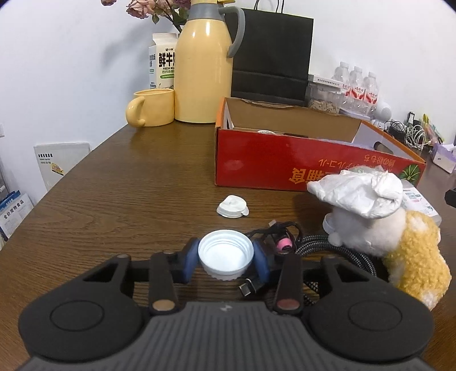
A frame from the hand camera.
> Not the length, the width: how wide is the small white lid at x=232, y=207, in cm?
2.9 centimetres
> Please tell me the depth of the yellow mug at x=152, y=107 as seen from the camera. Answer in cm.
41.8 centimetres
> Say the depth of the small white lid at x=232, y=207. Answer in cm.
20.6 centimetres
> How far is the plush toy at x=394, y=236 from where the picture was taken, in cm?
12.6 centimetres
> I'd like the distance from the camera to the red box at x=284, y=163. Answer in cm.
22.8 centimetres
